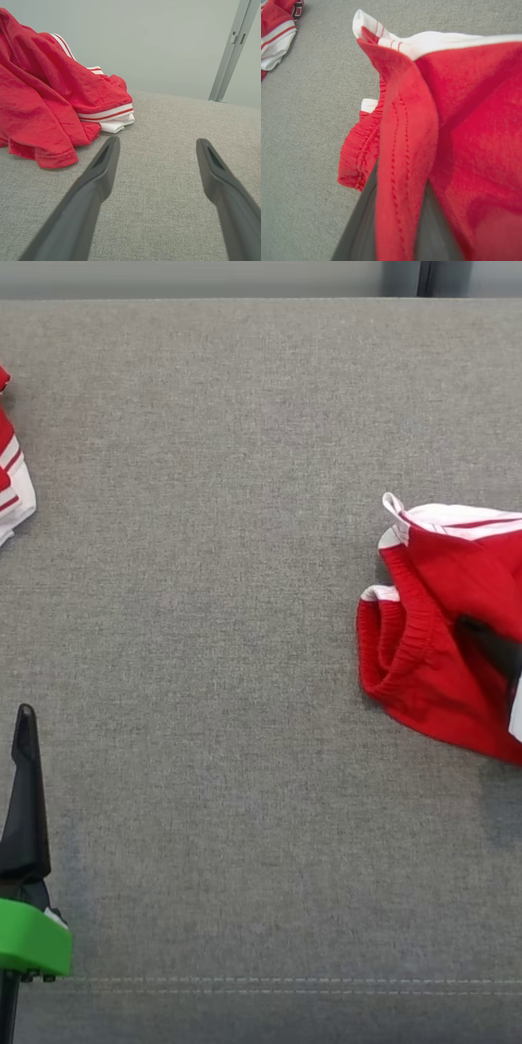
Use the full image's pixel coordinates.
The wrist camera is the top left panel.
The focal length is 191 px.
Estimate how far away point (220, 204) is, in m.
0.075
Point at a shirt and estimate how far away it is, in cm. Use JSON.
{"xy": [33, 97], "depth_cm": 22.1}
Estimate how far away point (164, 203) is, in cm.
20.8
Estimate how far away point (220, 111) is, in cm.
41.3
